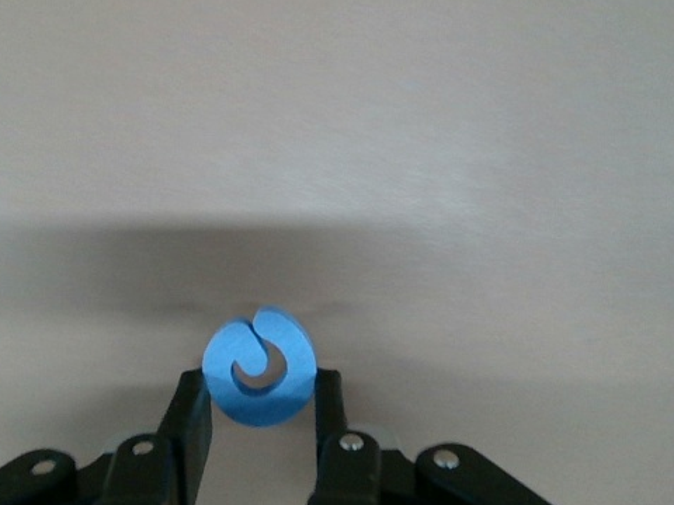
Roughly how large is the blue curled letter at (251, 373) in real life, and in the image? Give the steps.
Actual size ~ 3.0 cm
Opposite edges: (208, 391), (312, 349)
Apparent size = sqrt((312 - 208)**2 + (391 - 349)**2) = 112 px
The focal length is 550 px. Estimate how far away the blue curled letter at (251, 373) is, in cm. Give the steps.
Distance = focal length * actual size / apparent size = 550 * 3.0 / 112 = 14.7 cm
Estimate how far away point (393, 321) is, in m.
0.172
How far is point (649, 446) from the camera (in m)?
0.169
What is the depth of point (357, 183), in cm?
17.5
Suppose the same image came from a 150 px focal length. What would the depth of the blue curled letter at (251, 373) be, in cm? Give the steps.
Distance = focal length * actual size / apparent size = 150 * 3.0 / 112 = 4.0 cm
